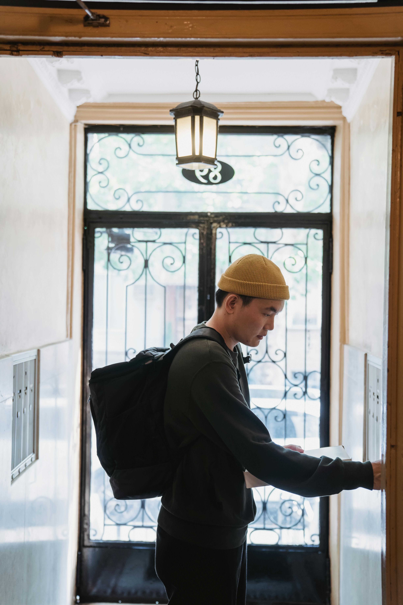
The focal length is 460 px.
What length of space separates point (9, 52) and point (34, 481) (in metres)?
1.80

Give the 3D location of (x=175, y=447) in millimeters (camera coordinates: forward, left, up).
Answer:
(1334, 76, -426)

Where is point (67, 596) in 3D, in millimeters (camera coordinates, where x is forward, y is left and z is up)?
(2686, 792, -1733)

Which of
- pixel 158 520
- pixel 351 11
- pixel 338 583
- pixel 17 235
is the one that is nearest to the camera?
pixel 351 11

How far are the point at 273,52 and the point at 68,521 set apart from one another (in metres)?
2.66

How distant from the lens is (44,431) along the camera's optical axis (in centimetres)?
230

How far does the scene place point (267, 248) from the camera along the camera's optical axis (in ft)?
9.41

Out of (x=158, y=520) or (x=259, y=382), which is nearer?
(x=158, y=520)

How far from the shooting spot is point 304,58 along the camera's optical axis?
120 centimetres

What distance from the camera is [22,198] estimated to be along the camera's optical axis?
1.99 meters

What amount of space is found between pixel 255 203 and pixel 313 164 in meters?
0.44

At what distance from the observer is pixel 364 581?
2064 mm

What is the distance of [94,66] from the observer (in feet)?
8.09

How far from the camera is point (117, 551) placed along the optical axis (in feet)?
9.36

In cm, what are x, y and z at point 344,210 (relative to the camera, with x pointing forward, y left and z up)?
(268, -84, 54)

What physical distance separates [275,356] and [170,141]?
4.97 feet

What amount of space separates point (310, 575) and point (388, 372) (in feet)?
7.26

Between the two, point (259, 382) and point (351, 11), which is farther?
point (259, 382)

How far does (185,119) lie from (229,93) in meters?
0.90

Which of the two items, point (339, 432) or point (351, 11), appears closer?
point (351, 11)

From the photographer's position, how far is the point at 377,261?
199 cm

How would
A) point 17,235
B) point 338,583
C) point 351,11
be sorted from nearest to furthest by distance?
1. point 351,11
2. point 17,235
3. point 338,583

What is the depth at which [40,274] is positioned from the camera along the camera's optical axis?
2.25 m
